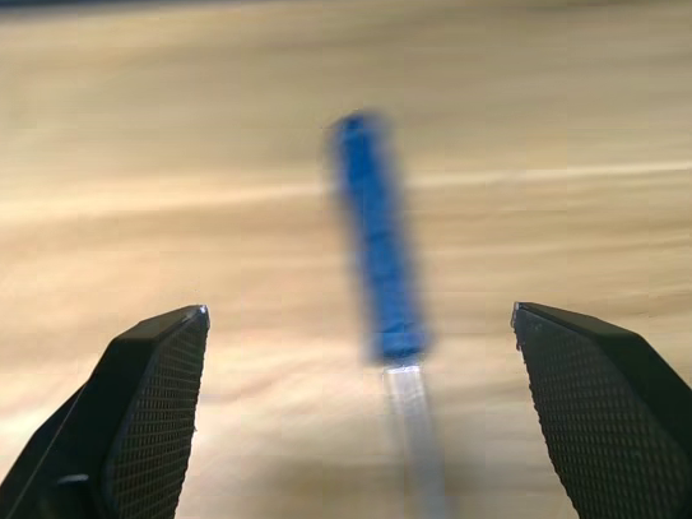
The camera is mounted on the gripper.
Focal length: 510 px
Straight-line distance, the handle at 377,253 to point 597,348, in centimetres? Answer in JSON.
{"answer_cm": 10.5}
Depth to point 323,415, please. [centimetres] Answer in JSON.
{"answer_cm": 16.6}
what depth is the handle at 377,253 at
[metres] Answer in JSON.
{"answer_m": 0.177}
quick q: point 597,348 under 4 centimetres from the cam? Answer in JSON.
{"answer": false}
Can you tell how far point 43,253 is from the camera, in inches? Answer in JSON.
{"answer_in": 7.6}
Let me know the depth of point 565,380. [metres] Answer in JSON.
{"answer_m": 0.085}
